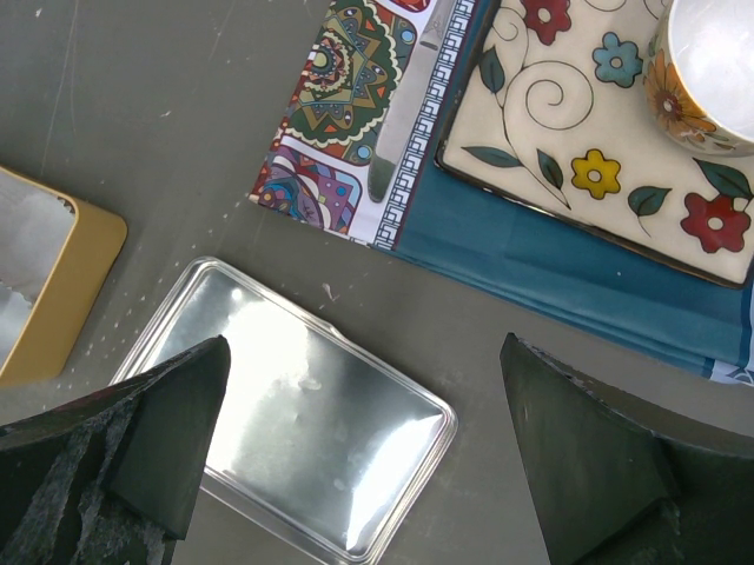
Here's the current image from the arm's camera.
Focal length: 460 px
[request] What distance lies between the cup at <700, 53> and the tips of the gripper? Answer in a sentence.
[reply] The gap between the jaw tips and the cup at <700, 53> is about 0.301 m.
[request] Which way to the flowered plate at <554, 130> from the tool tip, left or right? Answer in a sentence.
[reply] Relative to the gripper, the flowered plate at <554, 130> is on the right.
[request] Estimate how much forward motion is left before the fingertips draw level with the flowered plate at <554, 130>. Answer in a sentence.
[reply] The approach depth from the fingertips to the flowered plate at <554, 130> is about 0.186 m.
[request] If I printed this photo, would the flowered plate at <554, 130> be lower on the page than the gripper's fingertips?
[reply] No.
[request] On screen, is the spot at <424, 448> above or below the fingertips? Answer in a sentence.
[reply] In the photo, the spot at <424, 448> is below the fingertips.
